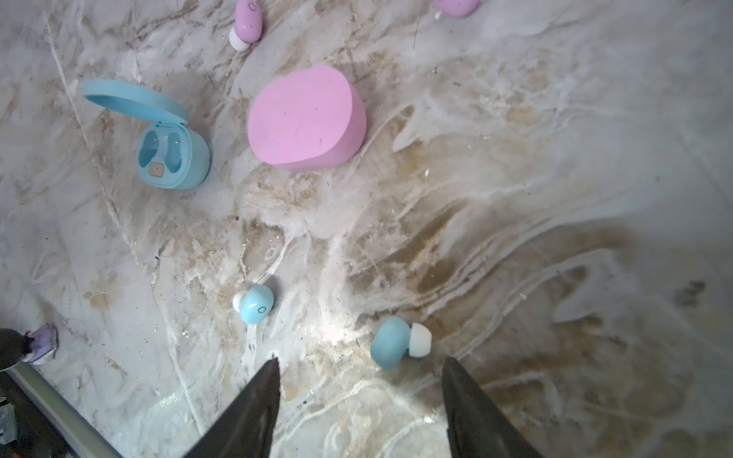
Question: If only the left half of the picture were blacked out, would the glossy pale-blue earbud at <253, 304> be mostly blacked out too?
A) yes
B) no
Answer: A

Question: If the image is split into two equal columns numbered 0 and 1 from the right, which holds the blue charging case at <174, 155>, column 1 or column 0?
A) column 0
B) column 1
Answer: B

